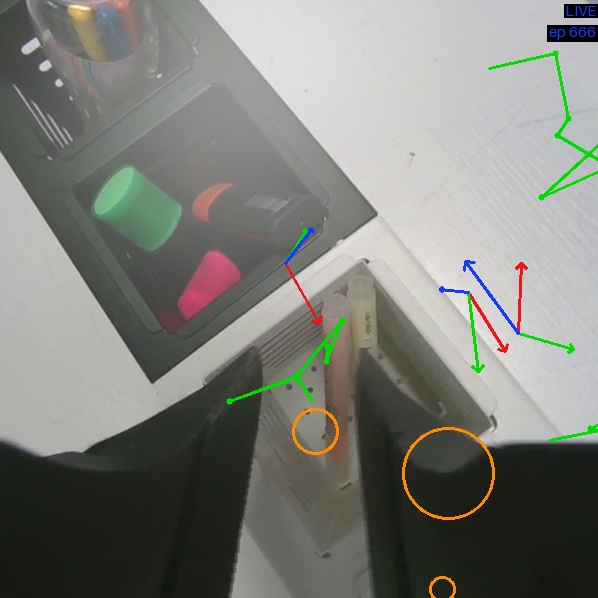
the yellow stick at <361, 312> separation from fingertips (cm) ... 5.0
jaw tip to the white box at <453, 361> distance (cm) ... 5.5
